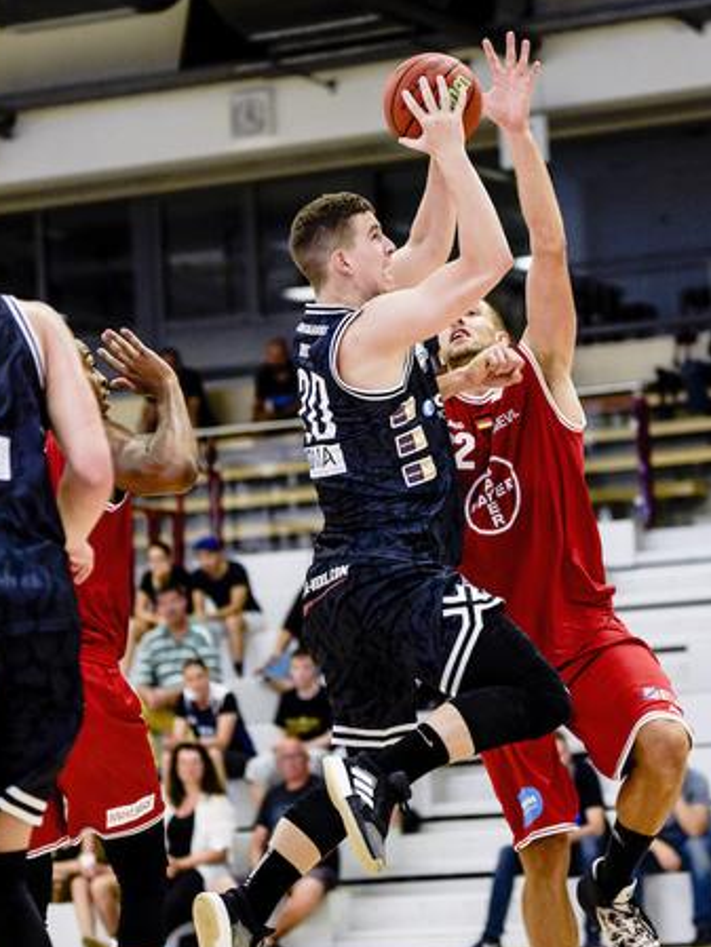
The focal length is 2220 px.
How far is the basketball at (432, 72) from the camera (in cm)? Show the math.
Edges: (383, 96), (482, 96)
Physical size ≈ 28.1 cm
Size in pixels = 482 − 383 = 99 px
Depth = focal length × physical size / size in pixels = 2220 × 28.1 / 99 = 630.1 cm
